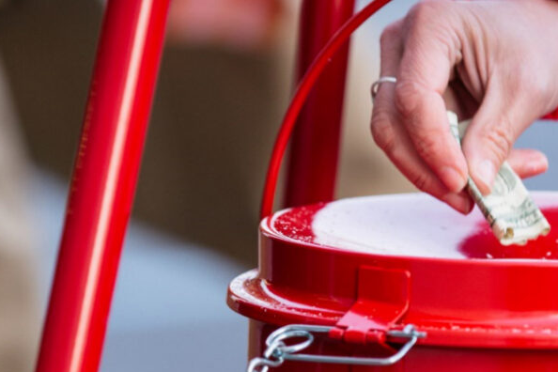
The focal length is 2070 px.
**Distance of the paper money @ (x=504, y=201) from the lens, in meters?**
~0.95 meters

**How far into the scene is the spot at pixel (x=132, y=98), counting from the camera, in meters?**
~0.92 meters

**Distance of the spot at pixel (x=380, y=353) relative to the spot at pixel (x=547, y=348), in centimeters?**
~7 centimeters

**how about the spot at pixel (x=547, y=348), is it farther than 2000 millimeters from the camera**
no

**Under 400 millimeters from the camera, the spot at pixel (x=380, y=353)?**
no

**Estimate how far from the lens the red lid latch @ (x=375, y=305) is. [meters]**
~0.89 meters

